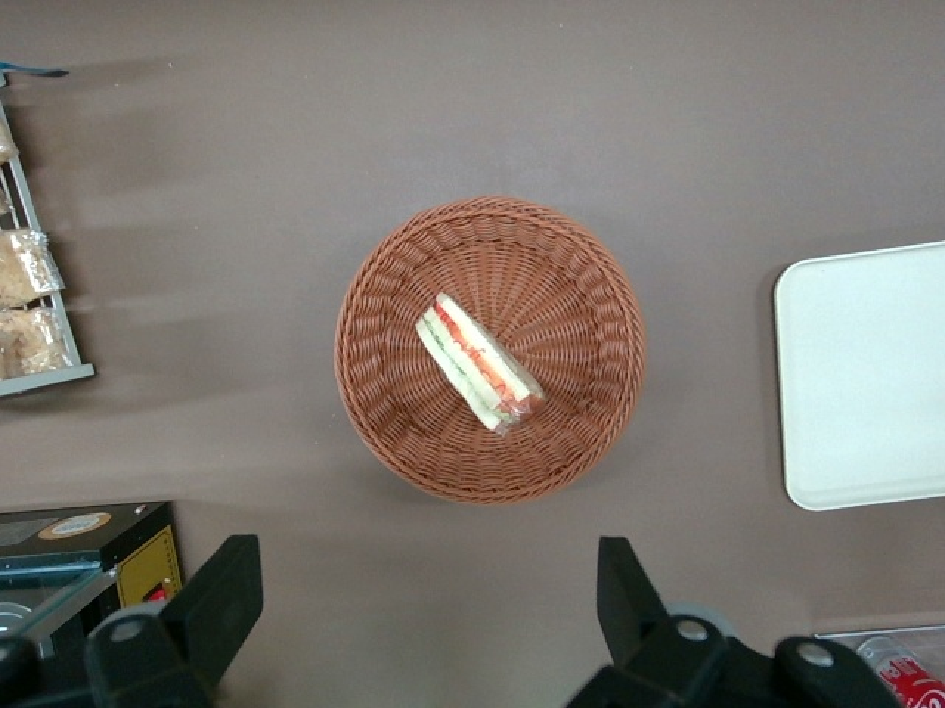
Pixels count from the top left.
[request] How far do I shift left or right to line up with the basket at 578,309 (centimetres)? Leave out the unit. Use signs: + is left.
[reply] -11.6
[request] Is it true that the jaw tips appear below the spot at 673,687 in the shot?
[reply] no
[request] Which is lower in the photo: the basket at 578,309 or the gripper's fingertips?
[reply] the gripper's fingertips
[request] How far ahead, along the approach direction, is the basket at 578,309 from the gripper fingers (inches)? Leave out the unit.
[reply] 16.5
